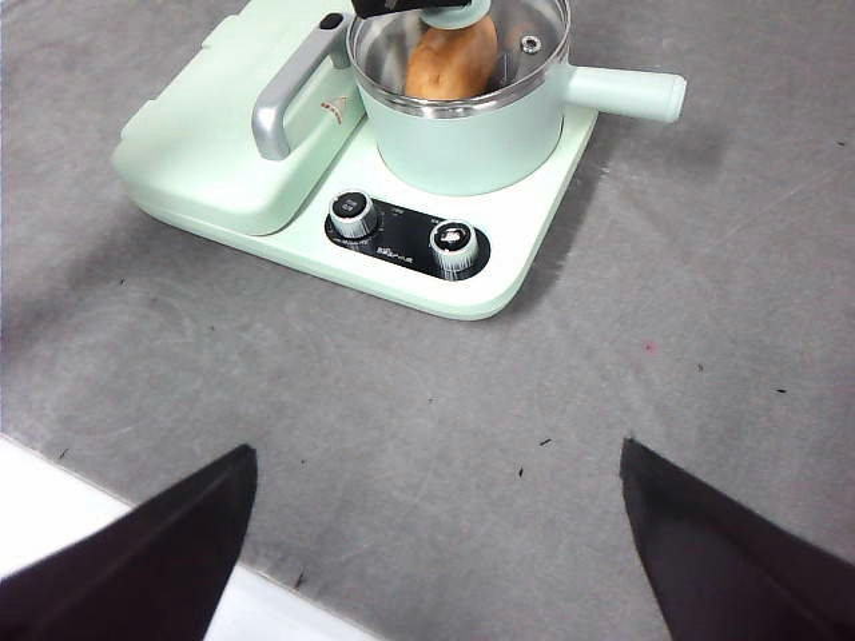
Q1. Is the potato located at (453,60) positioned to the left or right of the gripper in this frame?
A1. right

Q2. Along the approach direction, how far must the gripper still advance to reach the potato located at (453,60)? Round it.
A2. 0.36 m

